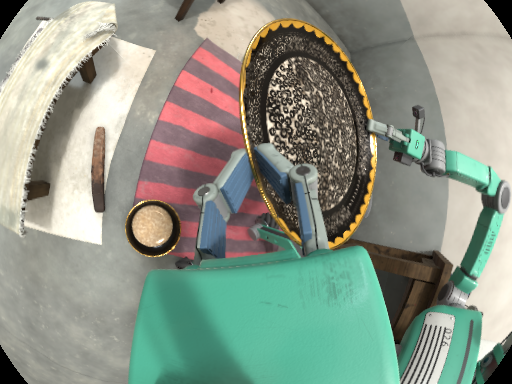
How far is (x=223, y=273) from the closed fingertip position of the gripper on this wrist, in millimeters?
91

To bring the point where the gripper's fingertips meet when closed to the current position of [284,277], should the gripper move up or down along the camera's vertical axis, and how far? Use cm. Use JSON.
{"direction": "down", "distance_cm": 3.9}

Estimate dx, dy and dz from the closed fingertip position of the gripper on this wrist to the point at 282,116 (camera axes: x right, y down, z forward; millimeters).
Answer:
(28, -60, 48)

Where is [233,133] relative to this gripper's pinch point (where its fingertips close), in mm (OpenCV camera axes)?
(-92, -221, 579)

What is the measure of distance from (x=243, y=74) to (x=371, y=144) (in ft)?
0.99

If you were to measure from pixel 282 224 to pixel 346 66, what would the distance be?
0.29 metres

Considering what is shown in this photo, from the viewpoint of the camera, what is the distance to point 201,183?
2.097ft

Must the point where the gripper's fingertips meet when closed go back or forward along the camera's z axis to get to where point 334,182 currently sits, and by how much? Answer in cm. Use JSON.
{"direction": "forward", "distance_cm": 11.9}

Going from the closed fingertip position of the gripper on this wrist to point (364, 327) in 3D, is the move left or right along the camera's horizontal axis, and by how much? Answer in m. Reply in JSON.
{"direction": "right", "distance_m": 0.023}

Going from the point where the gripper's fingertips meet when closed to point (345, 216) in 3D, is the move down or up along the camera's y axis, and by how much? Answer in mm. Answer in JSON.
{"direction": "down", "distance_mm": 57}

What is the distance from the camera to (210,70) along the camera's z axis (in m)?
0.60

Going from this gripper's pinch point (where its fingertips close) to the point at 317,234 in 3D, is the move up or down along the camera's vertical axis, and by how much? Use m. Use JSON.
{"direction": "down", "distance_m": 0.035}

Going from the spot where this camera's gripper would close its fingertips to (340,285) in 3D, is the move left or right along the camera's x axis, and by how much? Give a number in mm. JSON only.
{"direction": "right", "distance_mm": 20}

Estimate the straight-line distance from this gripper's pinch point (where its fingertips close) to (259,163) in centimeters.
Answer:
0.5

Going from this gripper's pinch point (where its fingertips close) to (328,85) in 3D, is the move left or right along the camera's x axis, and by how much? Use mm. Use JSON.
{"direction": "right", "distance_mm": 111}

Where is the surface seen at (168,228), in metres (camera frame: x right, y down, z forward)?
(-0.304, 0.127, 0.566)

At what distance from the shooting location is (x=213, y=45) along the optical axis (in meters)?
0.59

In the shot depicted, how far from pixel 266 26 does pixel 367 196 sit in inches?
11.98

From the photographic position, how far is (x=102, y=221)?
0.42 metres

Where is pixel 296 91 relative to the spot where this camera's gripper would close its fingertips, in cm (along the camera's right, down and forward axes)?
(4.8, -9.9, 5.8)
